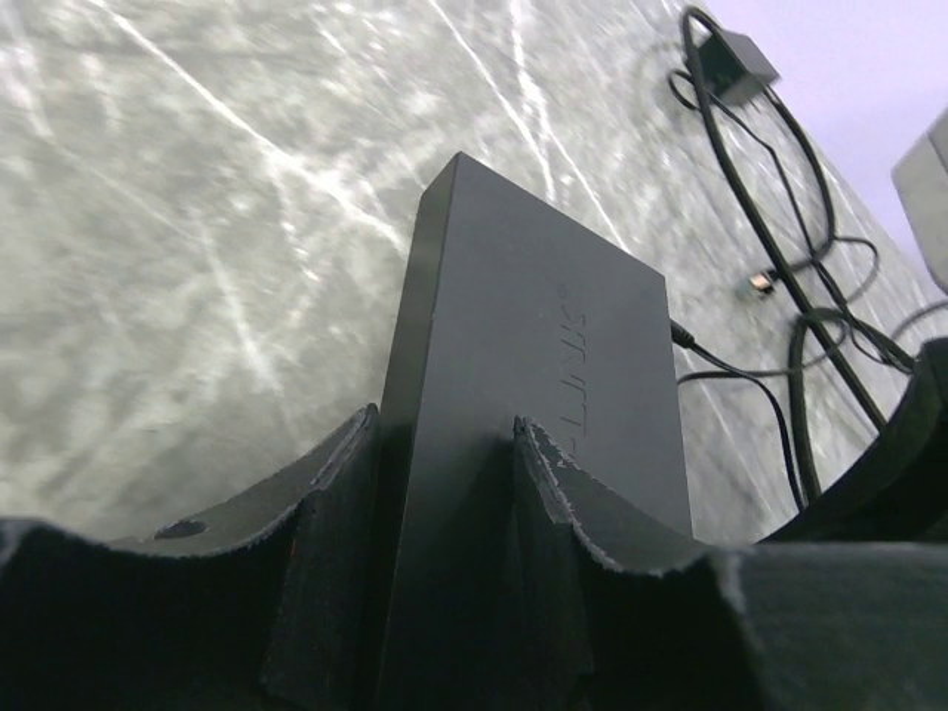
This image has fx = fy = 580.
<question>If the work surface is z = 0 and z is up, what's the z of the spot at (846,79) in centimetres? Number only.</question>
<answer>4.4</answer>
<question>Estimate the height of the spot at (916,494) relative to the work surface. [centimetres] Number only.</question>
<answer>8.4</answer>
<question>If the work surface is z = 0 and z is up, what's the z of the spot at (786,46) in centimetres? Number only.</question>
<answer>2.4</answer>
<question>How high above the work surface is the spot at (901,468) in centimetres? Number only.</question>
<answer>8.4</answer>
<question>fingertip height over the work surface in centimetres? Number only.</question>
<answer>2.0</answer>
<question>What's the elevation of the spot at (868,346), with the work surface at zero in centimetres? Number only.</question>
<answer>0.0</answer>
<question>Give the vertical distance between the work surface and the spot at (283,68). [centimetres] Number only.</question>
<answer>0.0</answer>
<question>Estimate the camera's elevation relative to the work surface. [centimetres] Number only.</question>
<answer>14.0</answer>
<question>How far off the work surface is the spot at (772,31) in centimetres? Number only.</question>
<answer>2.2</answer>
